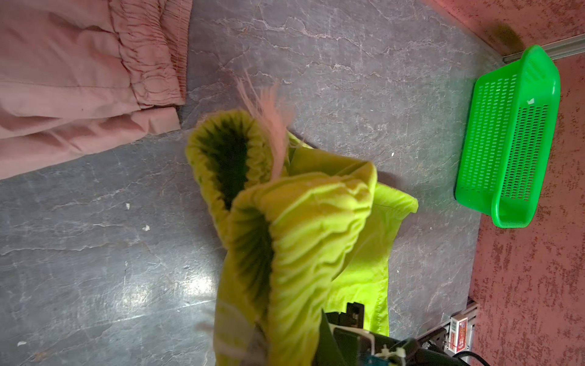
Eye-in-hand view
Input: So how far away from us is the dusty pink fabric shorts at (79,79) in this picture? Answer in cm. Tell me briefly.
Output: The dusty pink fabric shorts at (79,79) lies at roughly 15.5 cm from the camera.
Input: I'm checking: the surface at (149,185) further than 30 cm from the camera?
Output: no
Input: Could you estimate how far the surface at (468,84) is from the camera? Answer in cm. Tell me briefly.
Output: The surface at (468,84) has a depth from the camera of 51.6 cm.
